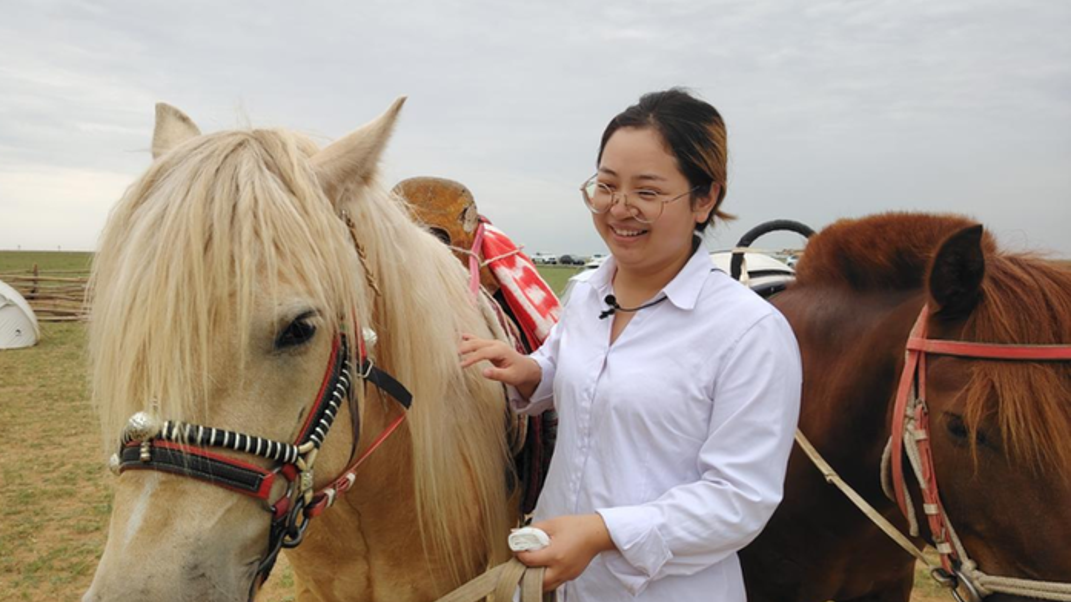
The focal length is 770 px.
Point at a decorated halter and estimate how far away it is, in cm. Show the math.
Location: (285, 455)
Edges: (112, 470), (404, 415)
Span in pixels = √((404 - 112)² + (470 - 415)²) = 297 px
Real span ≈ 28.5 cm
Distance from the camera = focal length · real span / span in pixels = 770 · 28.5 / 297 = 73.9 cm
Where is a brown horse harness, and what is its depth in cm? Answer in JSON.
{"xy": [927, 481], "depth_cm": 88.2}
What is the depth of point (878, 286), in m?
1.113
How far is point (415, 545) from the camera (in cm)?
108.5
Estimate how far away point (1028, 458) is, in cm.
81.2
